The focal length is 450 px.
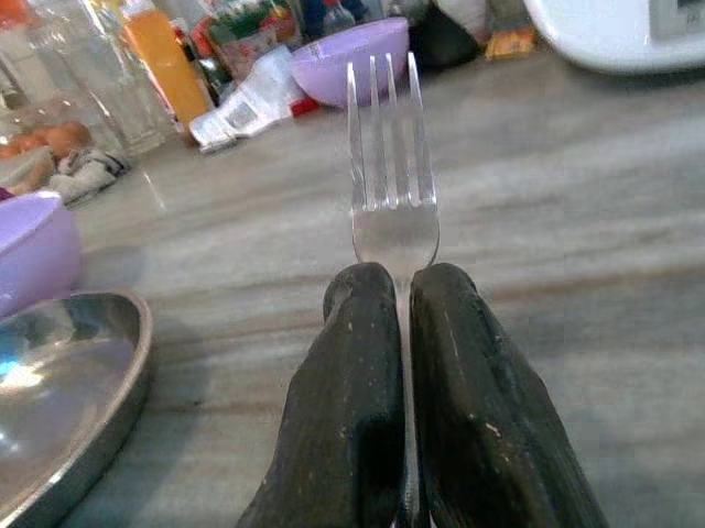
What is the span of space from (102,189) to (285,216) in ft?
1.129

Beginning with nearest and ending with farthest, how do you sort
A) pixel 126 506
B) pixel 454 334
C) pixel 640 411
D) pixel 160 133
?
pixel 454 334 < pixel 640 411 < pixel 126 506 < pixel 160 133

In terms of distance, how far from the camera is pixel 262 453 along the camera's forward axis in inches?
5.85

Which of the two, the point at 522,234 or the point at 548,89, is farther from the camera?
the point at 548,89

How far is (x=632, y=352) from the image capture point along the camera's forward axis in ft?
0.451

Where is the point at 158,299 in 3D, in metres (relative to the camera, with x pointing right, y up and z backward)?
(-0.113, -0.023, -0.258)

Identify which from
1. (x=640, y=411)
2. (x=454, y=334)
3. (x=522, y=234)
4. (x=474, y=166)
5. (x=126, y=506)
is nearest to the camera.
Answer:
(x=454, y=334)

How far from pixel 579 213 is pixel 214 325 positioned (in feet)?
0.592

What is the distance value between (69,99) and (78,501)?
789mm

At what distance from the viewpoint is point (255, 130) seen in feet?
1.691

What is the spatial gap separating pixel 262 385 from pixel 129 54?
2.000 feet

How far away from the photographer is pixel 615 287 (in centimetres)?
16.1

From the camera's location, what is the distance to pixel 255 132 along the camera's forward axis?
513mm

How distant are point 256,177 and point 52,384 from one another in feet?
0.747

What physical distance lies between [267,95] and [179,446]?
450 millimetres

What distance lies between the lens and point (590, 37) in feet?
0.952

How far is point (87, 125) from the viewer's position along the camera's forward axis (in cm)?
68.1

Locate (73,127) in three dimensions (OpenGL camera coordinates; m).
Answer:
(-0.424, 0.201, -0.673)

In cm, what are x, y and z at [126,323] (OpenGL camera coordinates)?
(-10.8, -3.1, -21.1)

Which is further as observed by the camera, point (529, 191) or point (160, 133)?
point (160, 133)

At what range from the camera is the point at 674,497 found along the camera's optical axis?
0.104 metres

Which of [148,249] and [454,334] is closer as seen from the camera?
[454,334]

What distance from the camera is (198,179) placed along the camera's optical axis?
44.2 cm
